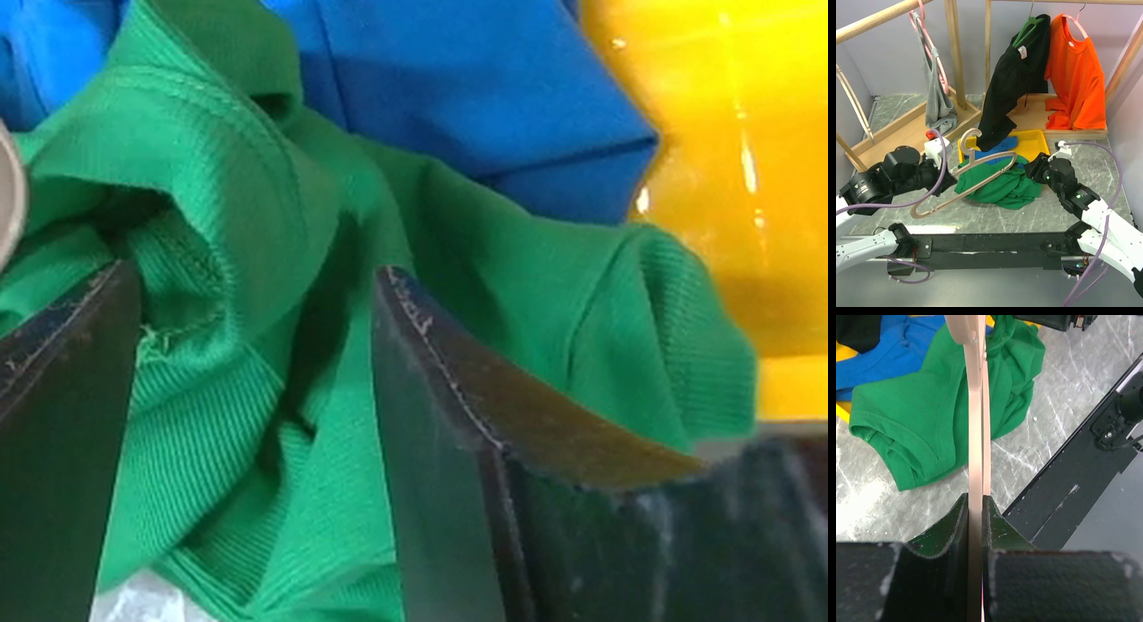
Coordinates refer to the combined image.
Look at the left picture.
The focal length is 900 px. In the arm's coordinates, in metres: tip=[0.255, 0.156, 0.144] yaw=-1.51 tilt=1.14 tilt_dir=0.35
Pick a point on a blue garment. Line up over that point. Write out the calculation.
Blue garment: pixel (446, 24)
Going straight down, the gripper lands at: (511, 310)
Offset right in the image ≈ -0.009 m
Offset up in the image ≈ 0.084 m
Image right, in the arm's axes = (cos(yaw), sin(yaw)) = (cos(-1.51), sin(-1.51)) = (0.061, -0.998)
Image up, in the arm's axes = (-sin(yaw), cos(yaw)) = (0.998, 0.061)
Move = offset right · image right + offset up · image up = -0.009 · (0.061, -0.998) + 0.084 · (0.998, 0.061) = (0.083, 0.014) m
New position = tip + move = (0.255, 0.156) + (0.083, 0.014) = (0.338, 0.170) m
Distance to move = √(0.083² + 0.014²) = 0.084 m
Lined up before moving (within 0.02 m)? 0.084 ≥ 0.02, so no
